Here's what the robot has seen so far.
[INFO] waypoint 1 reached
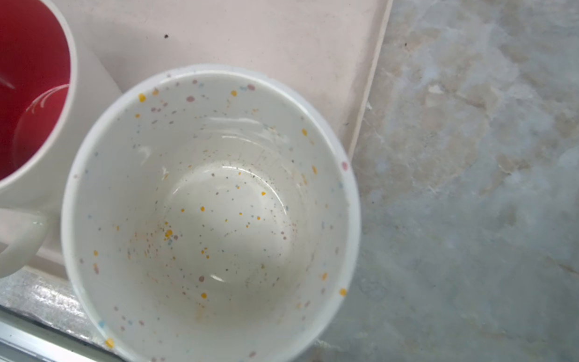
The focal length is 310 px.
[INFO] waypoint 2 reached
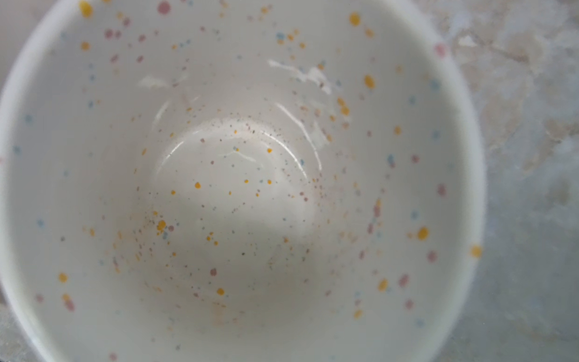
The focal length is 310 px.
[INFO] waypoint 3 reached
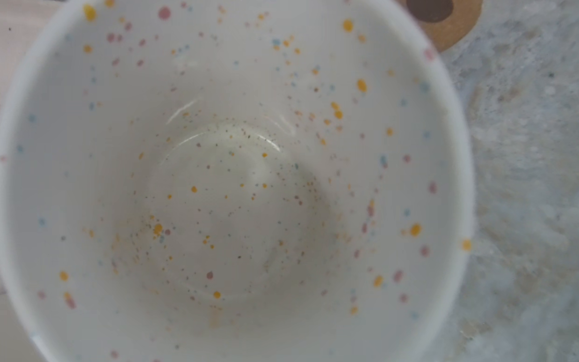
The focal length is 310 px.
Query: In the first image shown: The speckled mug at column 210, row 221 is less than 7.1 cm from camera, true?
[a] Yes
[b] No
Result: [b] No
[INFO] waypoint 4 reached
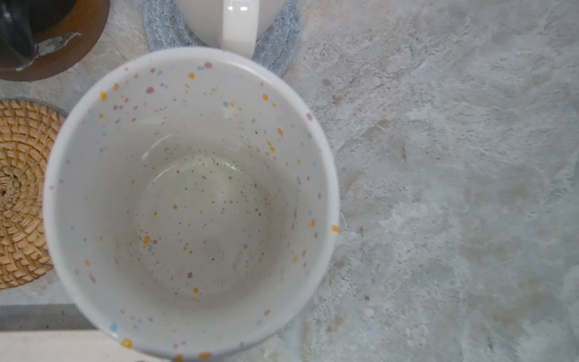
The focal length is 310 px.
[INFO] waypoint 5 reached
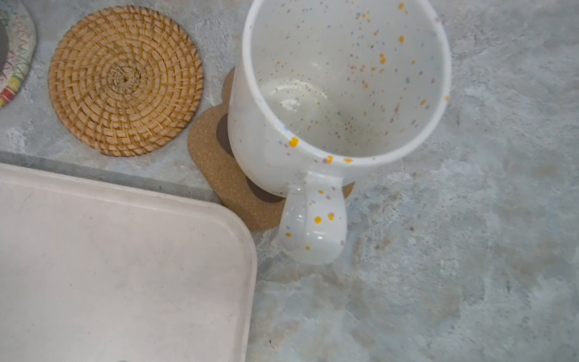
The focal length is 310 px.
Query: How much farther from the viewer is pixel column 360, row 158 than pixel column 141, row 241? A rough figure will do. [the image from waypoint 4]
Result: 6 cm
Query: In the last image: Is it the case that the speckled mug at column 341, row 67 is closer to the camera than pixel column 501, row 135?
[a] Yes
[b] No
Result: [a] Yes
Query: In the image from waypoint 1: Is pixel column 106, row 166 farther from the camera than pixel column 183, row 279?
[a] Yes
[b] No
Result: [b] No
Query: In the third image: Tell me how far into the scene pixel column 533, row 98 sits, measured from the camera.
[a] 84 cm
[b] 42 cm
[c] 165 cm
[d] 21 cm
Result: [d] 21 cm
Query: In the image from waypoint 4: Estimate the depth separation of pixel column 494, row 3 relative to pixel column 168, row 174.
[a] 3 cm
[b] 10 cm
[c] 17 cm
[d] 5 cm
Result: [b] 10 cm
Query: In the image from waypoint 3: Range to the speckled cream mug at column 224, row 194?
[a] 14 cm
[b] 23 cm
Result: [a] 14 cm
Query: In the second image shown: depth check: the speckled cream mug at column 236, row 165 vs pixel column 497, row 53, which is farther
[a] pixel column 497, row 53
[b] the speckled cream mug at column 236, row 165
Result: [a] pixel column 497, row 53
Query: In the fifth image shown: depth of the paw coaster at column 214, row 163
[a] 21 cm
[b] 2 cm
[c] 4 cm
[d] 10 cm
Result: [a] 21 cm
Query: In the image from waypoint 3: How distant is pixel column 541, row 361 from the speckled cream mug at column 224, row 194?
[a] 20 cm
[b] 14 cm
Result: [a] 20 cm
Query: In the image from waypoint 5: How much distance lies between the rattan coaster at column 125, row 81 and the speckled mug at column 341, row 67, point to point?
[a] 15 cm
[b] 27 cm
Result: [a] 15 cm
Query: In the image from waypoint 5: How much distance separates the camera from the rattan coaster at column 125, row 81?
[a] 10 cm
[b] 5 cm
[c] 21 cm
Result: [c] 21 cm
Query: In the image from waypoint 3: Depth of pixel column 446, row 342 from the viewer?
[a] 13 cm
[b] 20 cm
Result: [b] 20 cm
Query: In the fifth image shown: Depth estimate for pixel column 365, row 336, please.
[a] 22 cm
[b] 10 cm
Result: [a] 22 cm
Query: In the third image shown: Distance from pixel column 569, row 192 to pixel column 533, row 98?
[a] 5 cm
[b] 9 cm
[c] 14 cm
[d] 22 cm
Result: [a] 5 cm
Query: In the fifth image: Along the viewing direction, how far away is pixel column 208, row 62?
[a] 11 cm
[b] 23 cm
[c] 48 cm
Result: [b] 23 cm
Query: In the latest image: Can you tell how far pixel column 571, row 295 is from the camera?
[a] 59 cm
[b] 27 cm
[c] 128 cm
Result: [b] 27 cm
